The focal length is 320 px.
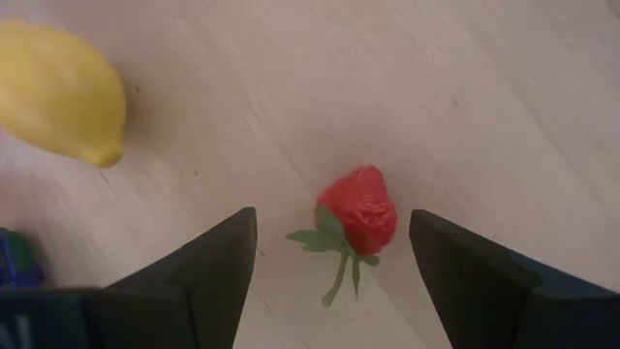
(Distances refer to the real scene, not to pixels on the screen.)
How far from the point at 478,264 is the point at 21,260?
180 millimetres

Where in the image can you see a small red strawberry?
(357, 209)

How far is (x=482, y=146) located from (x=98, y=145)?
153 mm

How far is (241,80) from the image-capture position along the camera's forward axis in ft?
0.452

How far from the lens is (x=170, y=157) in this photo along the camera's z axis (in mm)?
142

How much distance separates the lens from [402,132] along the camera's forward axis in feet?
0.434

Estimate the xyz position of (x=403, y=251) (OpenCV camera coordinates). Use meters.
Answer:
(0.040, 0.034, 0.135)

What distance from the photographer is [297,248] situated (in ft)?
0.456

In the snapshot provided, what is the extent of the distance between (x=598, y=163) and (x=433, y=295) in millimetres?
92

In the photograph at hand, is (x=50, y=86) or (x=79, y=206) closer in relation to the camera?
(x=50, y=86)

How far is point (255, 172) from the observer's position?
13.9 cm

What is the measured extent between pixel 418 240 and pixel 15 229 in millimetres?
185

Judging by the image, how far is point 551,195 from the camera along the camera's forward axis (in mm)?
128

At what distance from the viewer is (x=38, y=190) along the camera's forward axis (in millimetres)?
149

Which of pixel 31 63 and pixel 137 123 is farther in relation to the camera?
pixel 137 123

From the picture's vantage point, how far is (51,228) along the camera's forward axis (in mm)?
150

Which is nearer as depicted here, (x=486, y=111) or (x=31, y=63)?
(x=31, y=63)

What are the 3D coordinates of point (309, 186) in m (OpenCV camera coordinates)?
(0.000, 0.006, 0.137)
